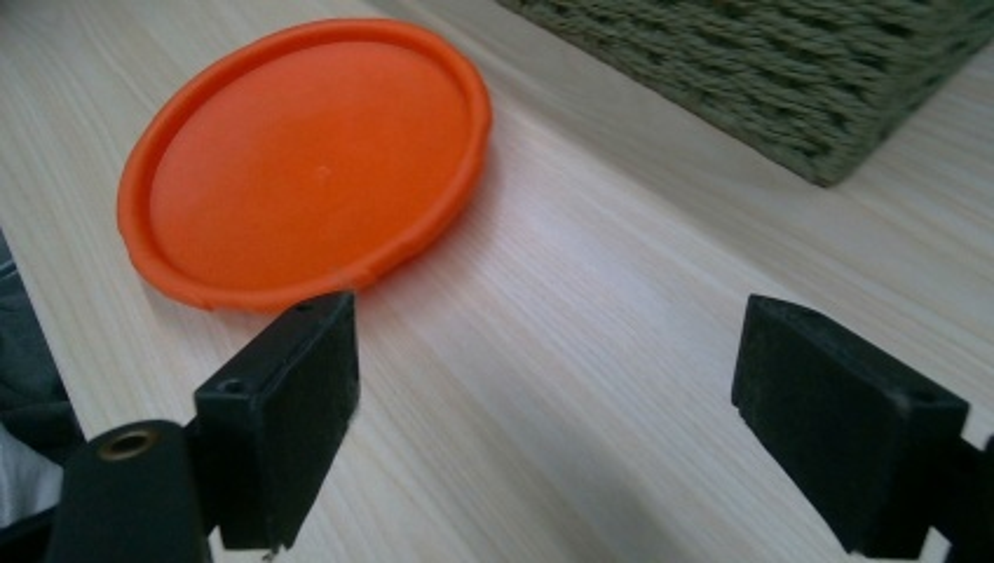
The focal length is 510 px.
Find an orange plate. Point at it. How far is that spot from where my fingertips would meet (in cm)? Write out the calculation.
Where the fingertips would meet: at (536, 311), depth ≈ 11.2 cm
Orange plate: at (305, 163), depth ≈ 21.9 cm
Ahead = object depth - fingertip depth = 21.9 - 11.2 = 10.7 cm
Right of the fingertips ≈ -9.1 cm
Down from the fingertips ≈ -5.7 cm
Distance = sqrt(ahead^2 + right^2 + down^2) = sqrt(10.7^2 + (-9.1)^2 + (-5.7)^2) = 15.2 cm
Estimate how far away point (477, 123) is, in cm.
20.0
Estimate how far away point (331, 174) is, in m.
0.214
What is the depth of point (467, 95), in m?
0.210
